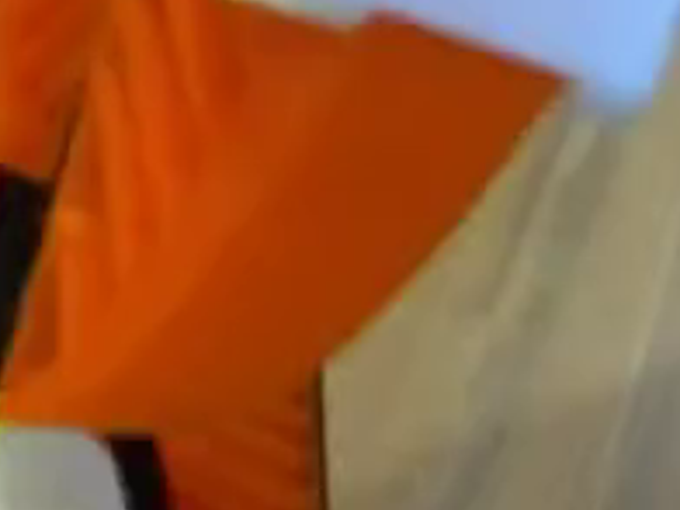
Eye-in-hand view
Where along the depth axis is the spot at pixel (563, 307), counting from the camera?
~465 mm.
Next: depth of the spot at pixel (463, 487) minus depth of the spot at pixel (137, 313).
~270 mm.
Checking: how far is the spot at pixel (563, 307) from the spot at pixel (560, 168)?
~96 mm.
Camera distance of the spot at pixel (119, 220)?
~121 mm.
